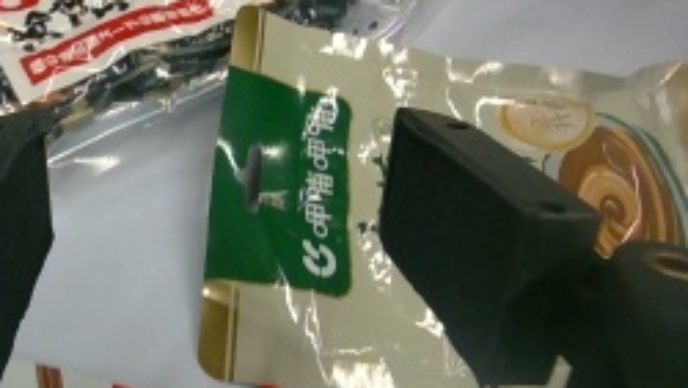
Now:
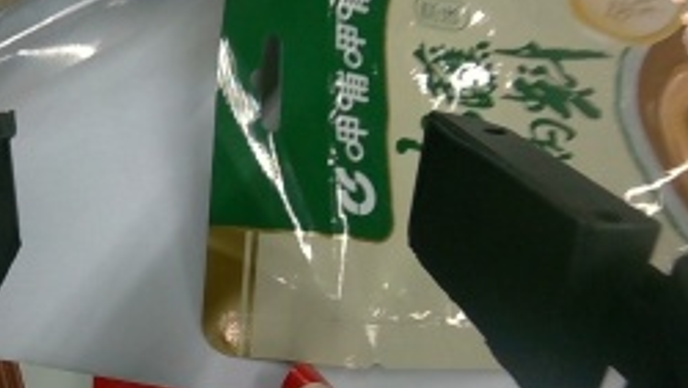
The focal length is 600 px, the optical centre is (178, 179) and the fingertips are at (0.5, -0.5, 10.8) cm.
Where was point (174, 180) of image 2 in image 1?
[181, 252]
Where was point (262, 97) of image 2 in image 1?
[248, 188]
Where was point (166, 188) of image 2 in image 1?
[175, 258]
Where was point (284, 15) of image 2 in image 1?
[266, 132]
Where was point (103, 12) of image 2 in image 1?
[139, 132]
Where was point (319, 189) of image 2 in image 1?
[289, 255]
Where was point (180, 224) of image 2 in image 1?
[184, 284]
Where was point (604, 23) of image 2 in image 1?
[528, 136]
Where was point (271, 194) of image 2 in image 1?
[251, 256]
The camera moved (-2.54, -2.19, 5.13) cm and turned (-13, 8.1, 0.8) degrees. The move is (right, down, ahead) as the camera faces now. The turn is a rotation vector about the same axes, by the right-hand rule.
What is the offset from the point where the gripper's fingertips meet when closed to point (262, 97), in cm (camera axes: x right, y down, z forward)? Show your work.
In image 1: (248, 188)
Lens distortion: small
Corrected for the turn = (248, 188) rotated by (13, -8.1, -0.8) degrees = (162, 50)
Shift in x = 162 − 262 = -100 px
Pixels from centre = 162 − 178 = -16 px
Depth = (focal length × move right − pixels from centre × move ahead) ÷ shift = (600 × (-2.54) − (-16) × 5.13) ÷ (-100) = (-1524 − (-82.08)) ÷ (-100) = -1441.92 ÷ (-100) = 14.4 cm
Right of the camera = (x − centre x) × depth ÷ focal length = (262 − 178) × 14.4 ÷ 600 = 2.0 cm
Down from the camera = (y − centre y) × depth ÷ focal length = (97 − 179) × 14.4 ÷ 600 = -2.0 cm
Offset = (right, down, depth) − fingertips = (2.0, -2.0, 14.4) − (0.5, -0.5, 10.8) = (1.5, -1.5, 3.6) cm
Is that point where the fingertips would close? no
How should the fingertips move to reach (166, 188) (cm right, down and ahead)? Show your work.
In image 1: (175, 258)
Lens distortion: small
Corrected for the turn = (175, 258) rotated by (13, -8.1, -0.8) degrees = (90, 122)
Shift in x = 90 − 166 = -76 px
Pixels from centre = 90 − 178 = -88 px
Depth = (focal length × move right − pixels from centre × move ahead) ÷ shift = (600 × (-2.54) − (-88) × 5.13) ÷ (-76) = (-1524 − (-451.44)) ÷ (-76) = -1072.56 ÷ (-76) = 14.1 cm
Right of the camera = (x − centre x) × depth ÷ focal length = (166 − 178) × 14.1 ÷ 600 = -0.3 cm
Down from the camera = (y − centre y) × depth ÷ focal length = (188 − 179) × 14.1 ÷ 600 = 0.2 cm
Offset = (right, down, depth) − fingertips = (-0.3, 0.2, 14.1) − (0.5, -0.5, 10.8) = (-0.8, 0.7, 3.3) cm
Is that point where the fingertips would close? no
